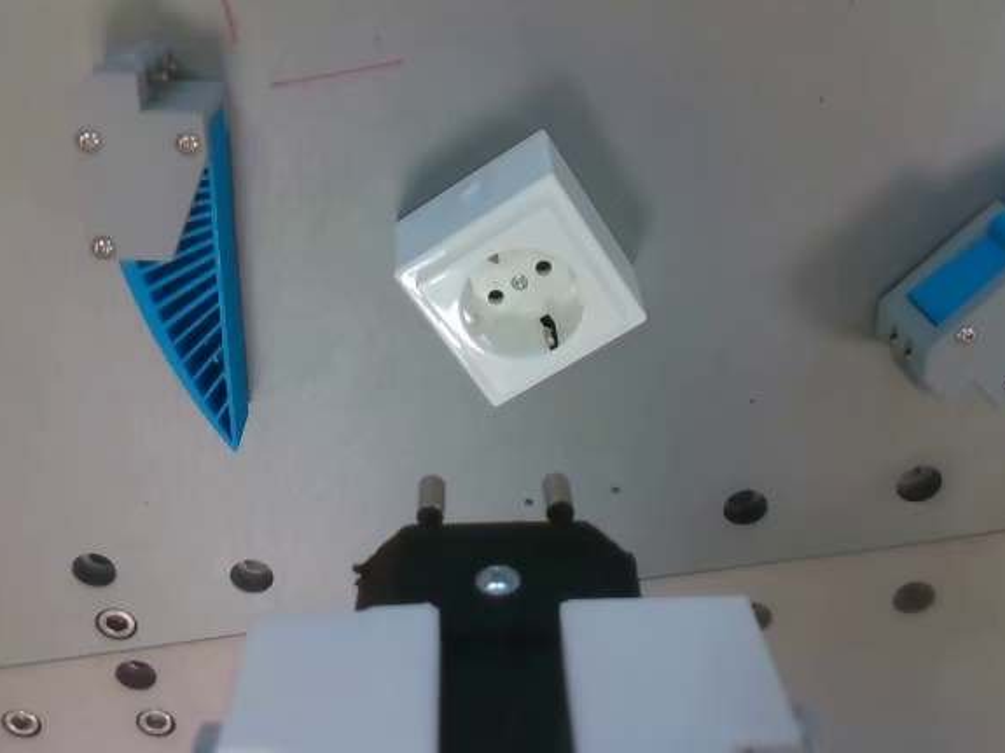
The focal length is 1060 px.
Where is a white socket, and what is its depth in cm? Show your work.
Position in the image: (511, 262)
Edges: (458, 185), (570, 360)
Span in the image = √((570 - 458)² + (360 - 185)²) = 208 px
Actual span ≈ 7.0 cm
Distance from the camera = focal length × actual span / span in the image = 1060 × 7.0 / 208 = 35.7 cm
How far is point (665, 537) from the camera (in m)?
0.447
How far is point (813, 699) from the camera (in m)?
0.496
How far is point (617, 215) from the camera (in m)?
0.377
